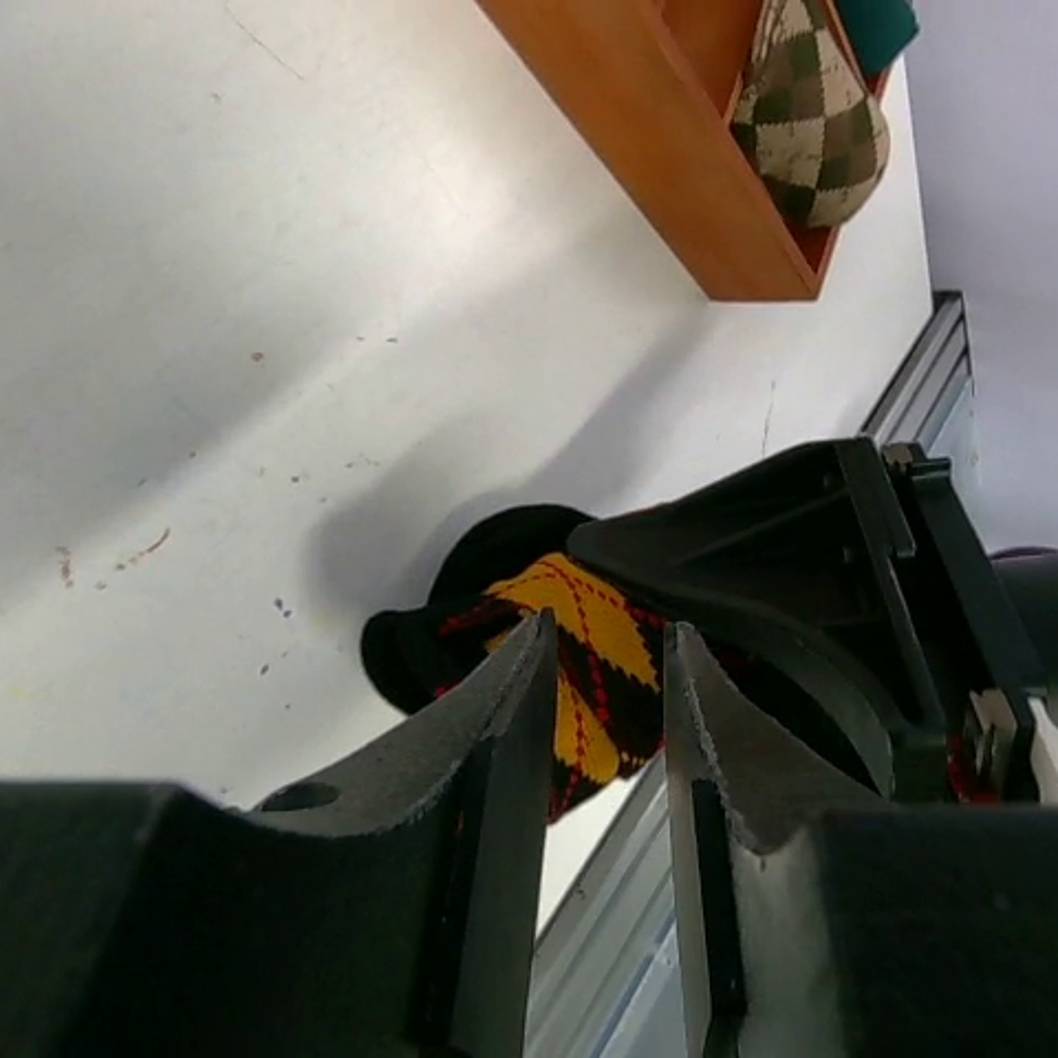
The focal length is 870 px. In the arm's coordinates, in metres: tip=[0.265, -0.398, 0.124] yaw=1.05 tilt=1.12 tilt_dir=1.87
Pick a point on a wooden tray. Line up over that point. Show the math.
Wooden tray: at (640, 71)
Spot straight below the gripper: (254, 559)
Error right in the image ≈ 0.102 m
Error up in the image ≈ 0.134 m
Image right, in the arm's axes = (cos(yaw), sin(yaw)) = (cos(1.05), sin(1.05)) = (0.498, 0.867)
Image up, in the arm's axes = (-sin(yaw), cos(yaw)) = (-0.867, 0.498)
Move = error right × image right + error up × image up = 0.102 × (0.498, 0.867) + 0.134 × (-0.867, 0.498) = (-0.065, 0.155) m
Goal = tip + move = (0.265, -0.398) + (-0.065, 0.155) = (0.200, -0.243) m
Length of the move = √((-0.065)² + 0.155²) = 0.168 m
Lined up already (within 0.02 m)? 0.168 ≥ 0.02, so no
